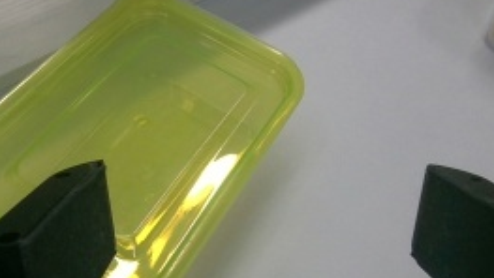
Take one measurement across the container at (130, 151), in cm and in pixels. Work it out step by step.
Physical span ≈ 10.8 cm
Edge pixels: (27, 78), (226, 211)
Span in pixels = √((226 − 27)² + (211 − 78)²) = 239 px
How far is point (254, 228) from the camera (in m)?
0.22
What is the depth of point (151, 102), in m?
0.25
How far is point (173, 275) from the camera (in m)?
0.15
